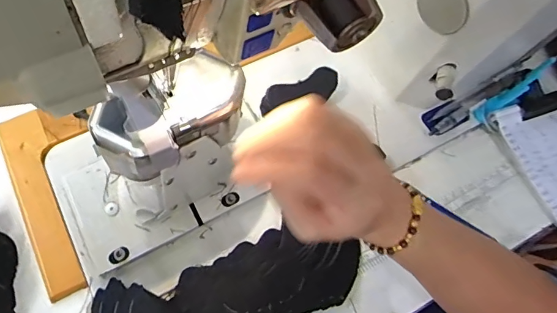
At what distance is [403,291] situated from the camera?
41.2 cm

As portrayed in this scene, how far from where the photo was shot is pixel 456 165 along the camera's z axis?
48.5 centimetres

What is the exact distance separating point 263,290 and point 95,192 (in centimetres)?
18.2

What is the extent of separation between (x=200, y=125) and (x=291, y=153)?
0.068m

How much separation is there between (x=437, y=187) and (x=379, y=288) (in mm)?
126

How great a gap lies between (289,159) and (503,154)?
374mm

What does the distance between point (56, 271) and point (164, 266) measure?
9.9cm

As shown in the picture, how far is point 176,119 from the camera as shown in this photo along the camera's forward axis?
0.804 feet

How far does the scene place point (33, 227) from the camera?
0.382 metres

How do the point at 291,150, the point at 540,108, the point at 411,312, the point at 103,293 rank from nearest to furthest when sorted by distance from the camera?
the point at 291,150 → the point at 103,293 → the point at 411,312 → the point at 540,108

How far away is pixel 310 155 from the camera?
213 millimetres

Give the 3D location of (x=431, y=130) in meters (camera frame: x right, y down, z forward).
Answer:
(0.165, -0.031, 0.492)

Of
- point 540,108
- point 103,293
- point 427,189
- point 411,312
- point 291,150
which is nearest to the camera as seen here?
point 291,150

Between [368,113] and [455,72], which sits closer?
[455,72]

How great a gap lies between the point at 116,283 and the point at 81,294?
3.7cm

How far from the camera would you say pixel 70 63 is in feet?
0.374

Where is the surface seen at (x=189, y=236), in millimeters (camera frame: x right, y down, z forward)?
(-86, 75, 402)

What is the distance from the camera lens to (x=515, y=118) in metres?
0.501

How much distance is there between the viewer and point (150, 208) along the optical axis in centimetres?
38.1

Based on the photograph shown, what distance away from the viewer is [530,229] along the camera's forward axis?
460 mm

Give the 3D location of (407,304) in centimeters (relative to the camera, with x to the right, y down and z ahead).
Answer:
(11.2, 13.0, 40.9)

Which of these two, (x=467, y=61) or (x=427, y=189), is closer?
(x=467, y=61)

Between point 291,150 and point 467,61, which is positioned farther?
point 467,61
